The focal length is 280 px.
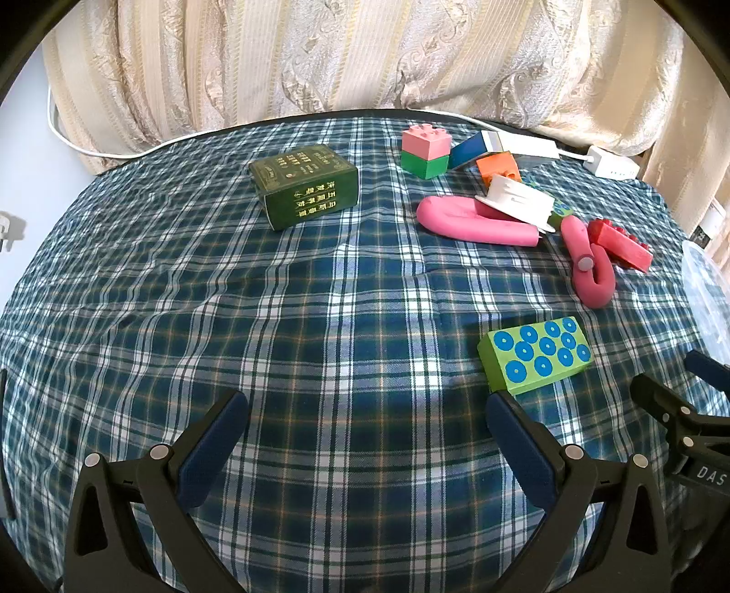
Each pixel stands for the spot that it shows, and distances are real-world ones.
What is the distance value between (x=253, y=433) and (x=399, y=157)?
0.261 metres

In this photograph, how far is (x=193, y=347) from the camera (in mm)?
124

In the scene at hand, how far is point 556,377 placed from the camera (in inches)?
4.20

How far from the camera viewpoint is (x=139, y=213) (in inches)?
8.26

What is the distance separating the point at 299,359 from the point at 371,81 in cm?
39.8

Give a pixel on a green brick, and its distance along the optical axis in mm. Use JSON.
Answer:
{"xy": [425, 166], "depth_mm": 211}

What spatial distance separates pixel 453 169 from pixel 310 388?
9.03 inches

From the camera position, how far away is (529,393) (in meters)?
0.112

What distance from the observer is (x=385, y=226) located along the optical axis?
0.583 feet

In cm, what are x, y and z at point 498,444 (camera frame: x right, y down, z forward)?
(5.0, 5.1, 8.9)

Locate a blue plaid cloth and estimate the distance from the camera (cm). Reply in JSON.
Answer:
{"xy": [320, 319], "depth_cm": 13.4}

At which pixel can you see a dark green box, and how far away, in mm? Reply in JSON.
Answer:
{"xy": [306, 192], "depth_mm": 165}

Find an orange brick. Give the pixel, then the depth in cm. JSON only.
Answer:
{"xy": [497, 167], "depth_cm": 18.2}

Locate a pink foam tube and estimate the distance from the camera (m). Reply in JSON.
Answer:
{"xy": [475, 224], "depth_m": 0.155}

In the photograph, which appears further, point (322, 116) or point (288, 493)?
point (322, 116)

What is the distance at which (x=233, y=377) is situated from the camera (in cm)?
11.6

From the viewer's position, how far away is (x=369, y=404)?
0.111 meters

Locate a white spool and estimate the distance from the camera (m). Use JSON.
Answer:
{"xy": [520, 199], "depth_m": 0.151}

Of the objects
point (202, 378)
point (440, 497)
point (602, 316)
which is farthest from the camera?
point (602, 316)

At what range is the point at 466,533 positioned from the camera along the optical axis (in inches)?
3.04

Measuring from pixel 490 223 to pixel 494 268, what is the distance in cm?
2.8

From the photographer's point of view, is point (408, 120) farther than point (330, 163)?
Yes

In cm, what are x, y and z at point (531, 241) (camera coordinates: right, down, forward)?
(10.3, -4.3, 15.0)
